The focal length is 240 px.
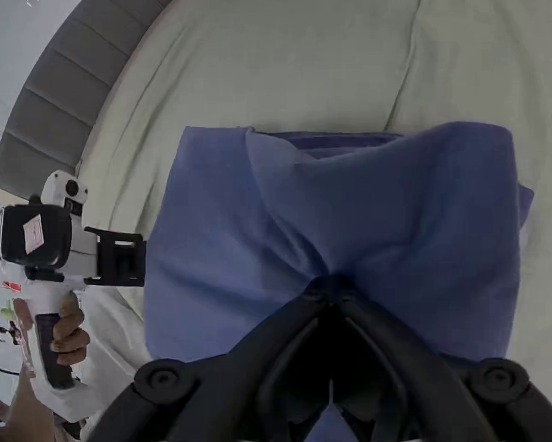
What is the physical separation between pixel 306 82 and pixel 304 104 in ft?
0.074

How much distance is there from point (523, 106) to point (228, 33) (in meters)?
0.346

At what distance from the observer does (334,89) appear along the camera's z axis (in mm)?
152

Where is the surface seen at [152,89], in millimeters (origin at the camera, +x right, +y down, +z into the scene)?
(-237, -220, 369)

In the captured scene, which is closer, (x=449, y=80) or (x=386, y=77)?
(x=449, y=80)

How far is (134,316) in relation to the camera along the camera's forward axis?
0.853ft

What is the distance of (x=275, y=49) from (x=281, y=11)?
0.078m

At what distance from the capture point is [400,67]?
0.410 feet

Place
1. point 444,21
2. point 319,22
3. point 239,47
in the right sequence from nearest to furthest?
point 444,21 → point 319,22 → point 239,47

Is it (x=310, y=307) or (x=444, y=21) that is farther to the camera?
(x=444, y=21)

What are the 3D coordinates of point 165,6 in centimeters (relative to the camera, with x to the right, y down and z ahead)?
(-58.4, -92.4, 76.0)

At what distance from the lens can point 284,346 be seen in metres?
0.069

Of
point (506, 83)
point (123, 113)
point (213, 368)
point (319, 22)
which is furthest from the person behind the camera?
point (123, 113)

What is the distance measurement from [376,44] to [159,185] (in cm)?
26.0

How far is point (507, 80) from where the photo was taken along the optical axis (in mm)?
82

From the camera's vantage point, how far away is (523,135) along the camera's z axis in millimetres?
78

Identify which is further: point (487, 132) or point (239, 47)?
point (239, 47)

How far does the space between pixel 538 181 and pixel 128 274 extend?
0.307 meters

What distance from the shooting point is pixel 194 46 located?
12.57 inches

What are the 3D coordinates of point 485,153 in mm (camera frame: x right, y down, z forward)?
(111, -32, 93)

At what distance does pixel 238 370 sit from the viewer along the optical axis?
0.191ft

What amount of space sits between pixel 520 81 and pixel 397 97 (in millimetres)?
86

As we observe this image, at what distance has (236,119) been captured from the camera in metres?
0.205
